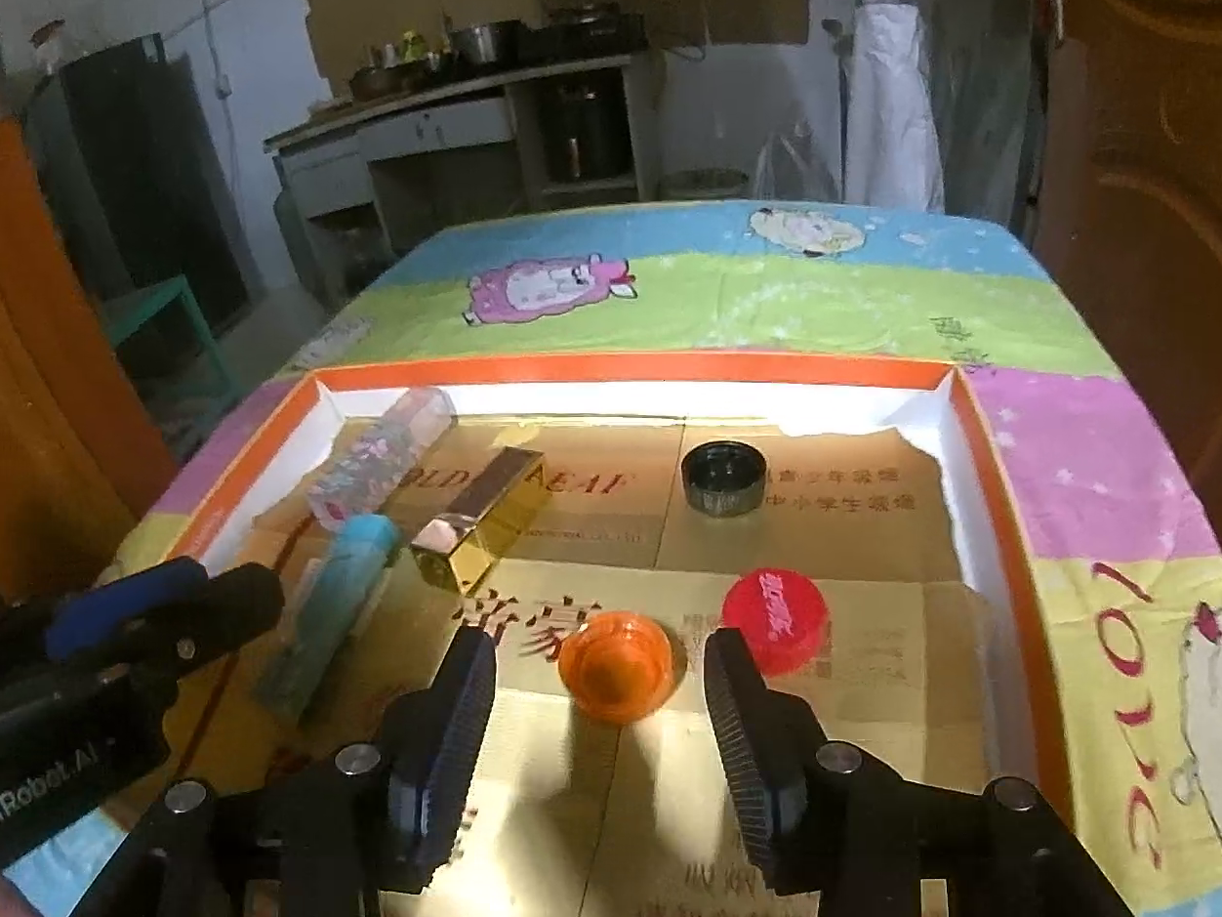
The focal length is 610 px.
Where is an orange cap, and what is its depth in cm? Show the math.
Pixel: (615, 667)
Opposite edges: (575, 703), (666, 629)
Size in the image = sqrt((666 - 575)**2 + (703 - 629)**2) = 117 px
Real size ~ 3.2 cm
Distance from the camera = focal length * real size / size in the image = 610 * 3.2 / 117 = 16.7 cm
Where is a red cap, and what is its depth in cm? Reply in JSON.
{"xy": [773, 619], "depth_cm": 15.7}
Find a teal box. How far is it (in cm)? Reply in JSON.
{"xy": [332, 609], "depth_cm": 18.6}
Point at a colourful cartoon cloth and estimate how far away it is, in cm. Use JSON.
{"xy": [712, 286], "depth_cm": 35.1}
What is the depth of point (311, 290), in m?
2.112
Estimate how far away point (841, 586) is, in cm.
17.6
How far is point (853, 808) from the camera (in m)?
0.065
